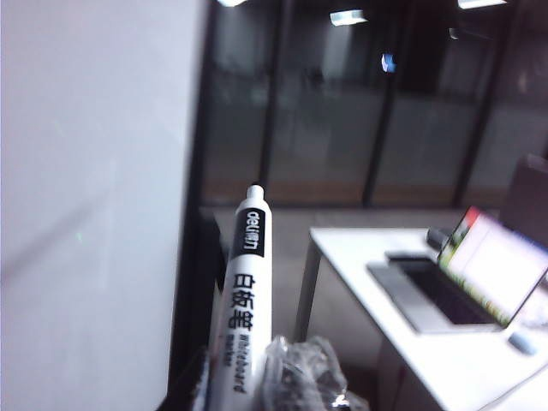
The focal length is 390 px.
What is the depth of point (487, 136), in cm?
339.8
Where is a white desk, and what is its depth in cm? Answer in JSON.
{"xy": [368, 274], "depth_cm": 115.4}
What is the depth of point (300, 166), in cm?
320.5
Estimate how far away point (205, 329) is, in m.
0.39
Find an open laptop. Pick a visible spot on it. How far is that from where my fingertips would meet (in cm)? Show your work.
Where the fingertips would meet: pixel (242, 355), depth ≈ 9.6 cm
Open laptop: pixel (462, 274), depth ≈ 114.6 cm
Ahead = object depth − fingertip depth = 114.6 − 9.6 = 105.0 cm
Right of the fingertips ≈ 54.7 cm
Down from the fingertips ≈ 16.8 cm
Total distance = √(ahead² + right² + down²) = √(105.0² + 54.7² + 16.8²) = 119.6 cm
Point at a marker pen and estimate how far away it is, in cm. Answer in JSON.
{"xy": [244, 300], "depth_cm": 10.3}
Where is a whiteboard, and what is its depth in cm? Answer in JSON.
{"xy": [95, 197], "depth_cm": 32.9}
